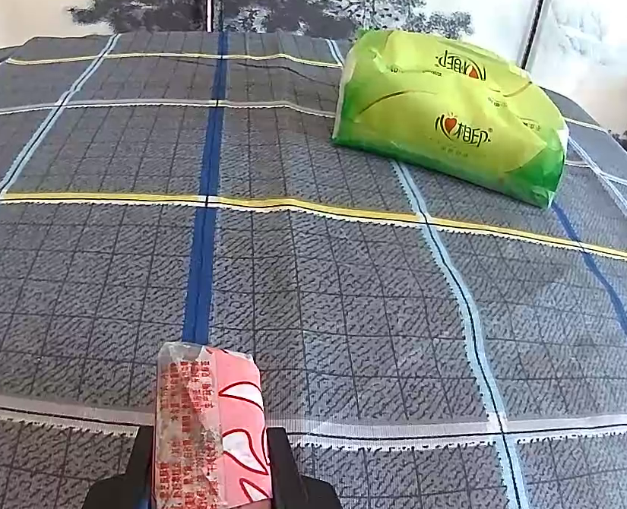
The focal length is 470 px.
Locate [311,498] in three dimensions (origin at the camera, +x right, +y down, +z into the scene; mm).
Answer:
(1, 50, 88)

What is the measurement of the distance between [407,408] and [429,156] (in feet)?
0.498

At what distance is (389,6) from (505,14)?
196mm

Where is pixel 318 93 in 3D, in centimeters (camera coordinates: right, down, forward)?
(0.7, -11.4, 32.1)

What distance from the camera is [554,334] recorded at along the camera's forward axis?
0.600ft

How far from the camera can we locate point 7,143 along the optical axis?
22.7 centimetres

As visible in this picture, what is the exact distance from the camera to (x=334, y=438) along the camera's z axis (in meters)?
0.130

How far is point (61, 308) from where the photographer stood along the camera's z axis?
14.6 cm

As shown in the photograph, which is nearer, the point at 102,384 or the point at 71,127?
the point at 102,384

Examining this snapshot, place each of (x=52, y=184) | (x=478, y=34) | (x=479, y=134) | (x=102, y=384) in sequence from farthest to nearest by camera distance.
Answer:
(x=478, y=34), (x=479, y=134), (x=52, y=184), (x=102, y=384)

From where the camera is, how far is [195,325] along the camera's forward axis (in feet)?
0.500

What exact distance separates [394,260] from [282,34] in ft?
1.052

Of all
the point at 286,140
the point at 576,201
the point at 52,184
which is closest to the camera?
the point at 52,184

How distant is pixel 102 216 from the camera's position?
7.37 inches

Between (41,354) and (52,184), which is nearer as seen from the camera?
(41,354)

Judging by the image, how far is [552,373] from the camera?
0.167 meters

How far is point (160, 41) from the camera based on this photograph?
15.21 inches

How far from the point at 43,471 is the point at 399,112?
0.738 feet

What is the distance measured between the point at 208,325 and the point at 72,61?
312mm

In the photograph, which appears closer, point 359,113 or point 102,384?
point 102,384

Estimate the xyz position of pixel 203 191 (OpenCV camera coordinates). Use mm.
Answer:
(-50, -29, 210)

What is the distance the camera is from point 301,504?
0.274ft

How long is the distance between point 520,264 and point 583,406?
7.6 cm
